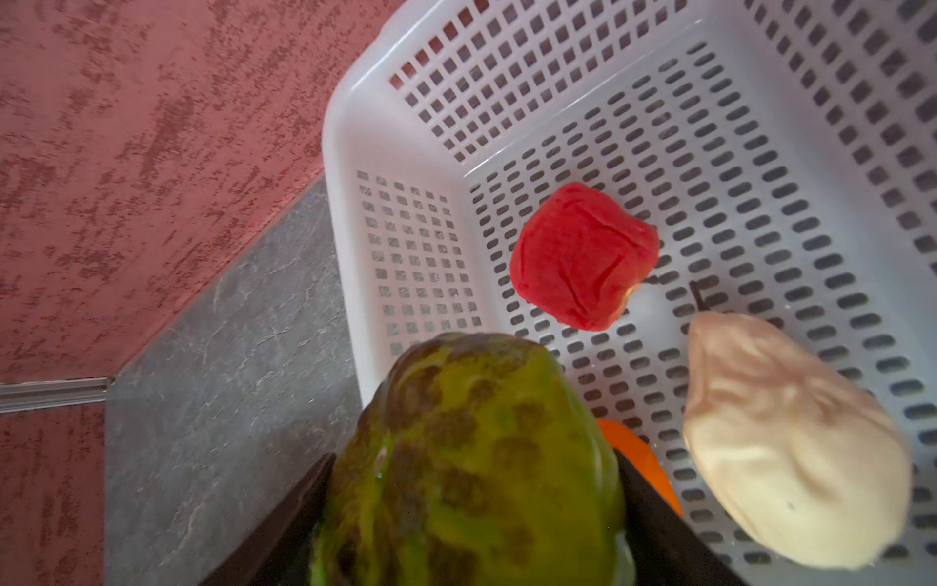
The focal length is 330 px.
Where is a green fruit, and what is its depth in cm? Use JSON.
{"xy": [471, 467], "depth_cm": 6.5}
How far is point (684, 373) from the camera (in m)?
0.18
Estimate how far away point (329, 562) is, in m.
0.07
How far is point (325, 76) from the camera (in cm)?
30.8
